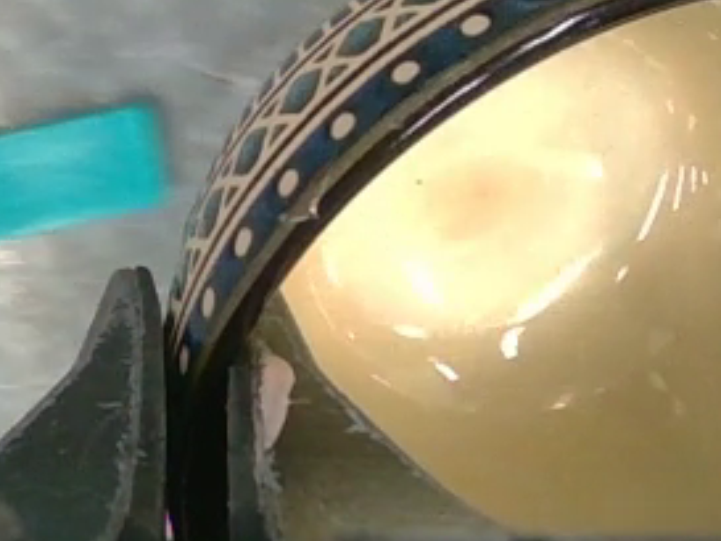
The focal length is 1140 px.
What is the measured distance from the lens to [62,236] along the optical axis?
289 millimetres

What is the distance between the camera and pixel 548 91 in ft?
0.546

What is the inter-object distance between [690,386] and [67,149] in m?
0.150

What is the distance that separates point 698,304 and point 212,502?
99 millimetres

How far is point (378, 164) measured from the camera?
0.332 ft

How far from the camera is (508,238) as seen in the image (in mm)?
178

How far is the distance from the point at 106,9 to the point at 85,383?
195mm

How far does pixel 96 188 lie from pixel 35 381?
62mm

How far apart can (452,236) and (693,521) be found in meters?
0.053

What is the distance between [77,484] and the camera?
0.083 meters

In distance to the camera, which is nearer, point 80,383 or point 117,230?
point 80,383

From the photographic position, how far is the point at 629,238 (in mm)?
179

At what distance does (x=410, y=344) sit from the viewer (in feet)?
0.583

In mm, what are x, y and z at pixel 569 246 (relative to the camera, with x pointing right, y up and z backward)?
(31, 4, -180)

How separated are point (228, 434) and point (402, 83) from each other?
0.034 m

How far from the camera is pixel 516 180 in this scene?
17.4cm

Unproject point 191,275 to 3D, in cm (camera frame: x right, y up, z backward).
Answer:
(-1.8, 0.0, -11.7)

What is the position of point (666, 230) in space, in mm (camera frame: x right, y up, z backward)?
(45, 6, -177)

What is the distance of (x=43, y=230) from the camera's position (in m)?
0.288
